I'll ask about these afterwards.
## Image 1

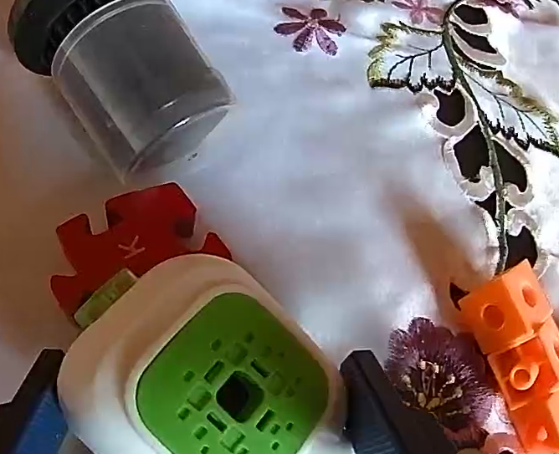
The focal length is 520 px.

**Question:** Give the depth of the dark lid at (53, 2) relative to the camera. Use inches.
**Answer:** 4.9

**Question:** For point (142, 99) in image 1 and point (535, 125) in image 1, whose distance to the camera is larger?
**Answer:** point (535, 125) in image 1

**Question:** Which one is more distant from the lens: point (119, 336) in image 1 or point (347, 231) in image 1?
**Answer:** point (347, 231) in image 1

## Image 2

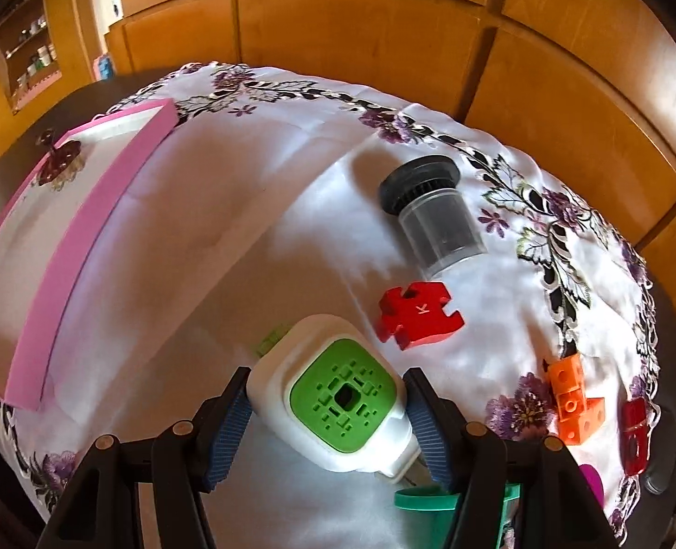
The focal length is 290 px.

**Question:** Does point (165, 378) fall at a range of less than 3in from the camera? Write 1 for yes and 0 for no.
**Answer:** 0

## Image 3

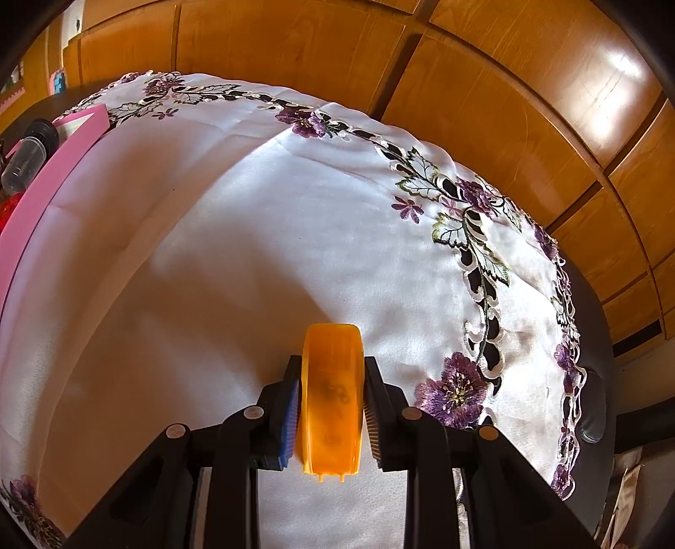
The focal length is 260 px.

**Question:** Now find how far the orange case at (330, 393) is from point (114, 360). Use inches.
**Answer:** 4.1

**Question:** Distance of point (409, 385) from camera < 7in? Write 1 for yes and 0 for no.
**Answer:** 1

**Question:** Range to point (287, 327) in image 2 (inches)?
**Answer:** 5.4

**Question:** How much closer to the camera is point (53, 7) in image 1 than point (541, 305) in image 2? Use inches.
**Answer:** 1.8

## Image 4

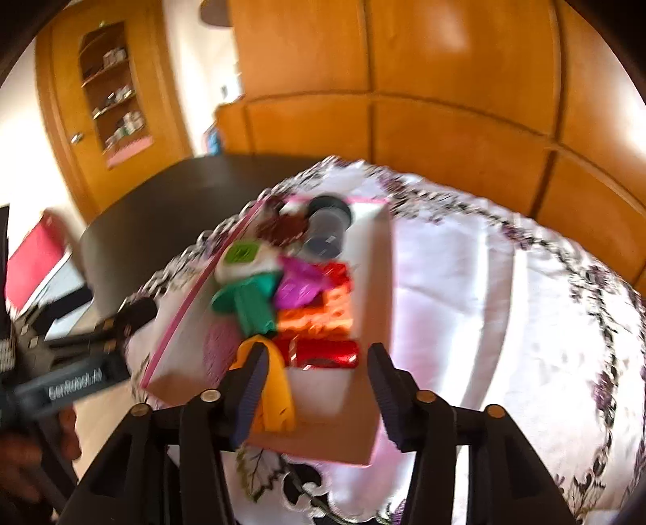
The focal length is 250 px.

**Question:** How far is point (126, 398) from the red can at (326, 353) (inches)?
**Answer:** 8.7

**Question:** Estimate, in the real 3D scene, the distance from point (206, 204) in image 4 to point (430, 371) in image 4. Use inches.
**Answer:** 18.0

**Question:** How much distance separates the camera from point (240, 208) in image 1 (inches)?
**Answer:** 6.2

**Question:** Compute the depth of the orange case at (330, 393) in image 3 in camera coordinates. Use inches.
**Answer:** 3.7

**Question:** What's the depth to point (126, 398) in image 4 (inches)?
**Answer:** 7.2

